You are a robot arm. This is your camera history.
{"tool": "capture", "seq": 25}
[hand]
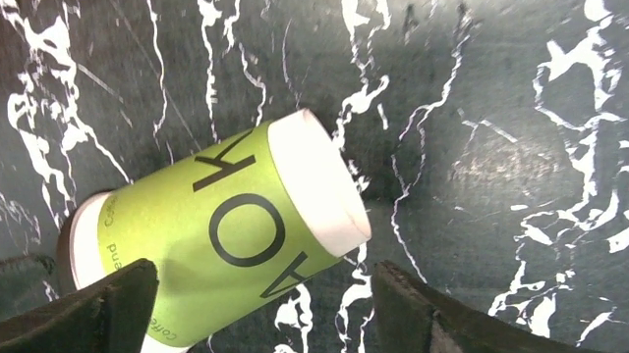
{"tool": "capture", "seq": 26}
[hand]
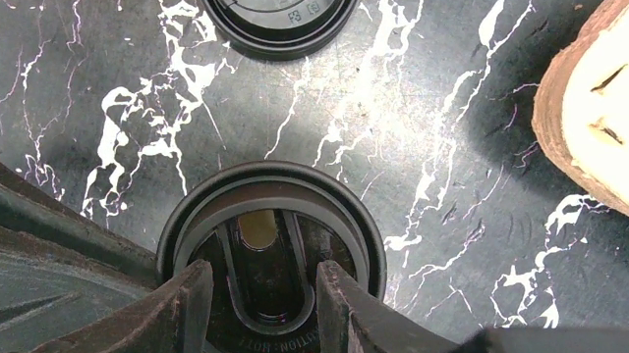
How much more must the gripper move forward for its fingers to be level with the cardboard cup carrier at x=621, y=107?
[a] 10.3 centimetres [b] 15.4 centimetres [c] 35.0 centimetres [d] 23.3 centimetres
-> a
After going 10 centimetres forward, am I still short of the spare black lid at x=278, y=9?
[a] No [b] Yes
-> b
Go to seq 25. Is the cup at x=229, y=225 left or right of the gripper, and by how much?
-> 1.1 centimetres left.
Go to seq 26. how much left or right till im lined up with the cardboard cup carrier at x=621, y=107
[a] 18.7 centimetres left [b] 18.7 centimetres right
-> b
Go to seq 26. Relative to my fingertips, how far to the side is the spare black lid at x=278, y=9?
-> 0.7 centimetres right.
